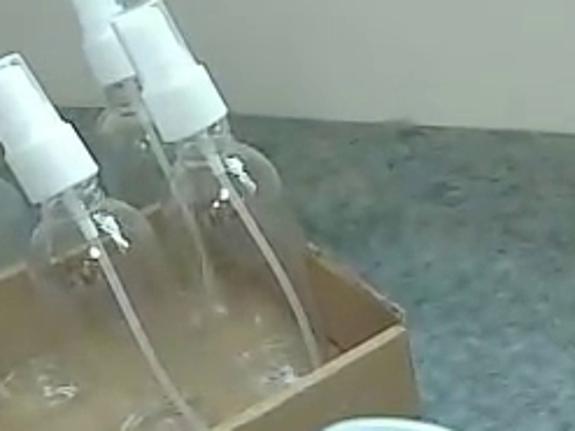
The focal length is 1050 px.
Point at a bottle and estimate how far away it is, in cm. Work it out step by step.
Pixel: (91, 255)
Opposite edges: (32, 278), (147, 226)
Span in the image = sqrt((147 - 32)**2 + (278 - 226)**2) = 126 px
Real span ~ 3.9 cm
Distance = focal length * real span / span in the image = 1050 * 3.9 / 126 = 32.5 cm
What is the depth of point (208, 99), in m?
0.328
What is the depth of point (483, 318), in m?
0.413
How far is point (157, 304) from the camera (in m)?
0.341
